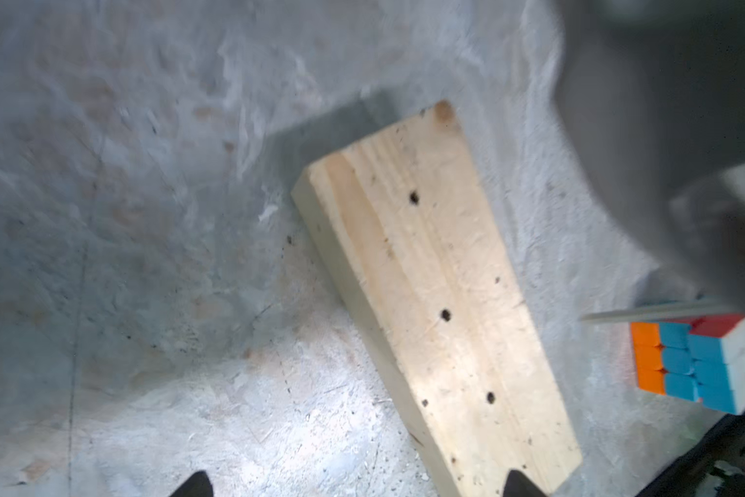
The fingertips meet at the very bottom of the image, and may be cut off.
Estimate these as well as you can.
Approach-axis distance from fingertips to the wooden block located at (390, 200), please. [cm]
Close to 8.4 cm.
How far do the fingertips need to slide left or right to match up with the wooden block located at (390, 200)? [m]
Approximately 0.015 m to the right.
